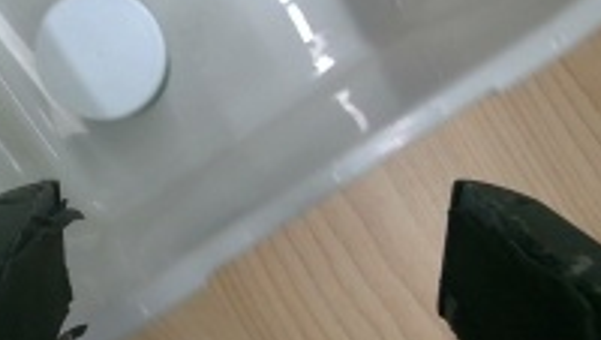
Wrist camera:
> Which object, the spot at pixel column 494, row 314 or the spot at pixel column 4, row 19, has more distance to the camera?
the spot at pixel column 4, row 19
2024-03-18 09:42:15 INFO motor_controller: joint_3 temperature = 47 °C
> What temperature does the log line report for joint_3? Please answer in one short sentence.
The reported temperature for joint_3 is 47 °C.
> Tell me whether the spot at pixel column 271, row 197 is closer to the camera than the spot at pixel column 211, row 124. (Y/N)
Y
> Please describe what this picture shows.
The picture shows two dark gripper fingers above a translucent plastic container, which holds a pale, round object and rests on a surface with a wood-grain appearance.
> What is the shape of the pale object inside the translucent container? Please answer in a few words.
Round, like a disc.
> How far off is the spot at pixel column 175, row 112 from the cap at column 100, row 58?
around 6.1 cm
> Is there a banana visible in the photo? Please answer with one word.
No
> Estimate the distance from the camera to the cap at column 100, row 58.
around 19.6 cm
